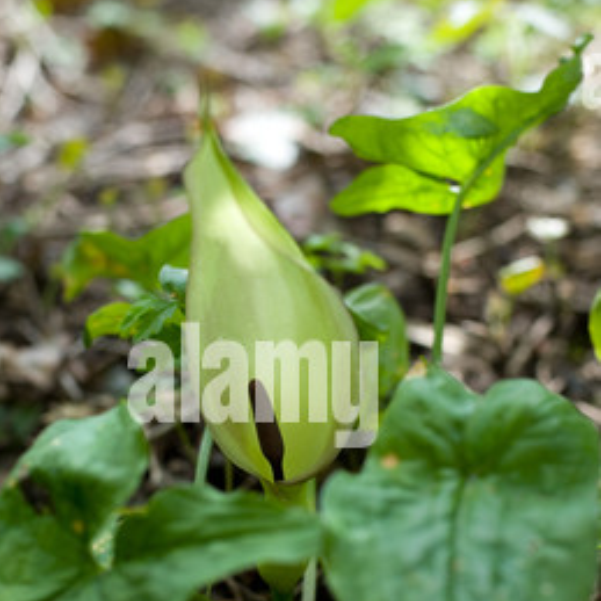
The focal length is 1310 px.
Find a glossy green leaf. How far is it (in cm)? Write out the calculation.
Pixel: (449, 145)
Edges: (332, 200), (581, 80)
Size in the image = √((581 − 332)² + (200 − 80)²) = 276 px
Real size ≈ 12.6 cm
Distance from the camera = focal length × real size / size in the image = 1310 × 12.6 / 276 = 59.8 cm
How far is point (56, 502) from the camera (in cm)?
48.8
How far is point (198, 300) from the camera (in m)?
0.529
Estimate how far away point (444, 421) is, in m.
0.475
